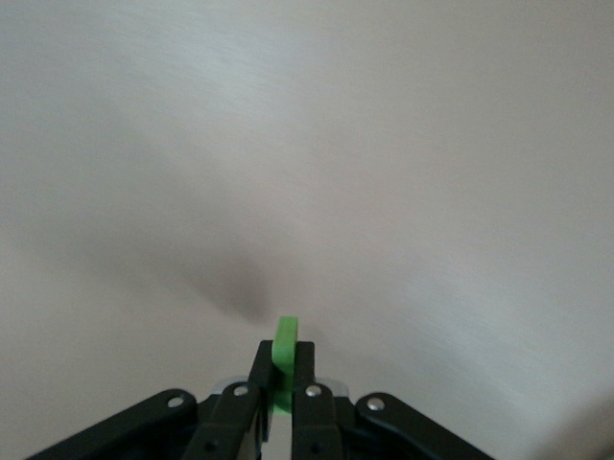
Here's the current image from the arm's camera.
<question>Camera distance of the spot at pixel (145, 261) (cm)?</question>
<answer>18.9 centimetres or so.</answer>
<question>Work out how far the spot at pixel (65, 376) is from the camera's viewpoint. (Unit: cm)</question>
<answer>I'd say 19.6 centimetres.</answer>
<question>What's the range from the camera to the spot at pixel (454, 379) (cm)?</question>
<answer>Depth: 20.2 centimetres.</answer>
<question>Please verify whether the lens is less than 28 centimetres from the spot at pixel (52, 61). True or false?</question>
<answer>true</answer>
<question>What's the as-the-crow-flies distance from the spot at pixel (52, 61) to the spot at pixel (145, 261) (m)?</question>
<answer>The distance is about 0.104 metres.</answer>
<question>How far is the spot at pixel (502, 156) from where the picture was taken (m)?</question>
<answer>About 0.187 metres.</answer>
